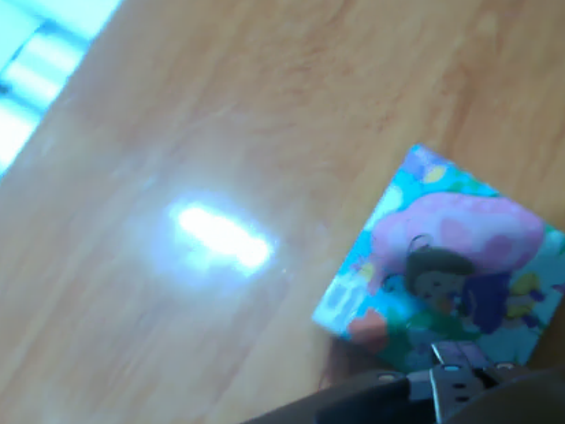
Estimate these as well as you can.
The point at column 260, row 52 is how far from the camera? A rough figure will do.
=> 36 cm
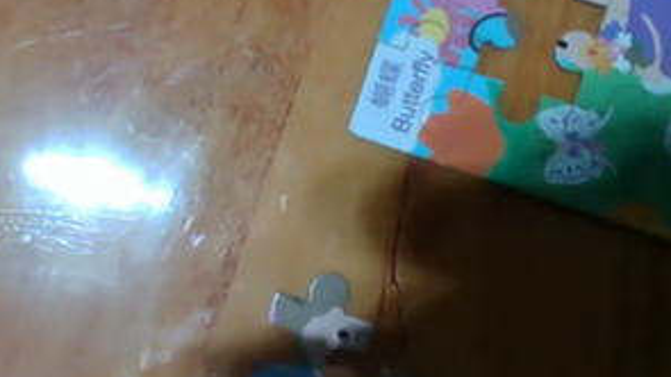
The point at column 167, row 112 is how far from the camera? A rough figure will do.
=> 31 cm
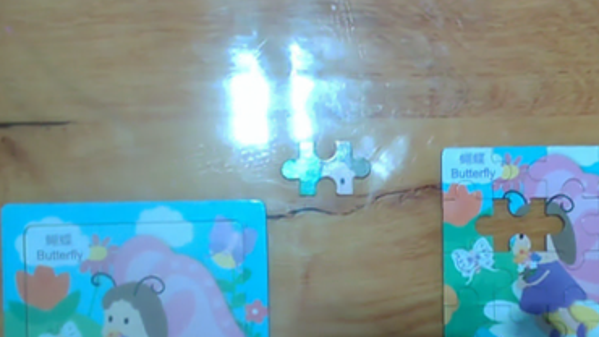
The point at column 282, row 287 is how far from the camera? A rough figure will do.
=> 42 cm
